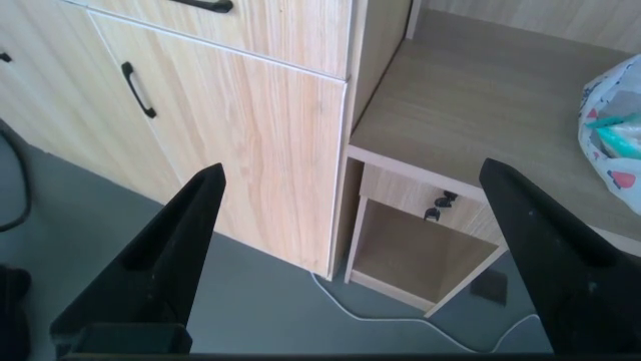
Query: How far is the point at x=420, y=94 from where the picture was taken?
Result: About 58.3cm
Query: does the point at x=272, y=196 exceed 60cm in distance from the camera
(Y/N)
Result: Y
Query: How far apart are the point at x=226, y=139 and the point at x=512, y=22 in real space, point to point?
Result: About 65.1cm
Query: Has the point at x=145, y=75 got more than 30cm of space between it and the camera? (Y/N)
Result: Y
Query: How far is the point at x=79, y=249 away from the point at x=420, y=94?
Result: About 143.2cm
